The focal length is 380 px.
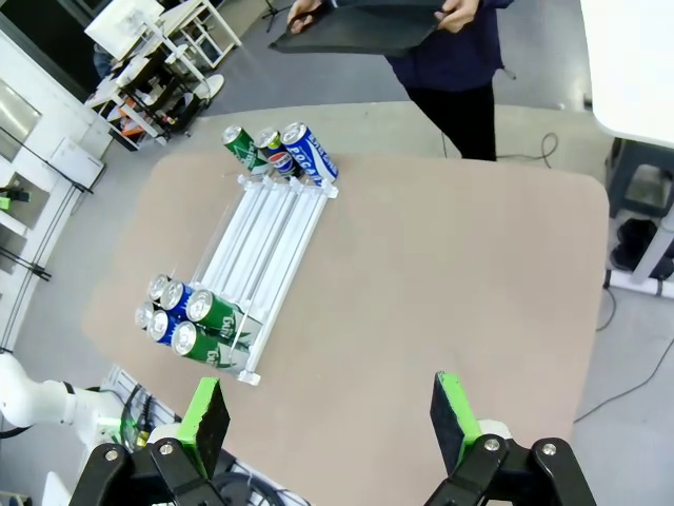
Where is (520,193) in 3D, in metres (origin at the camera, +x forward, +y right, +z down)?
(0.544, 0.285, -0.108)

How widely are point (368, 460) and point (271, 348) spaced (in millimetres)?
247

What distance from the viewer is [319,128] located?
220.5 cm

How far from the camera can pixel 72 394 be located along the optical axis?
769 mm

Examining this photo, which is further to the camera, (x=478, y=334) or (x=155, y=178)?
(x=155, y=178)

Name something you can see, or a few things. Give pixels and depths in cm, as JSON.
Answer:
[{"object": "rack", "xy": [263, 248], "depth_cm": 71.9}]

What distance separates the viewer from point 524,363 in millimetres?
445

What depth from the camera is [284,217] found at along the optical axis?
72.7 cm

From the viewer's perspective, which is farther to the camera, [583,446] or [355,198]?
[583,446]

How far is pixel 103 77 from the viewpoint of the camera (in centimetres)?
309.0

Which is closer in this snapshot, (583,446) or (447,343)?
(447,343)

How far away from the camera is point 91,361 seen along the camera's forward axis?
7.552 ft

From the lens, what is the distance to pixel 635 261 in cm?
110.1

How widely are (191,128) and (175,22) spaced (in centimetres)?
94.7

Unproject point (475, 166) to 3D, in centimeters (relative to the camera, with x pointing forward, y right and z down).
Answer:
(59.9, 23.0, -16.2)

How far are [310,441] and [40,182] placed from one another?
4.430m

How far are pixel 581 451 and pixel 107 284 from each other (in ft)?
5.246

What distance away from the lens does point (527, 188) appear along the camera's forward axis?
21.38 inches
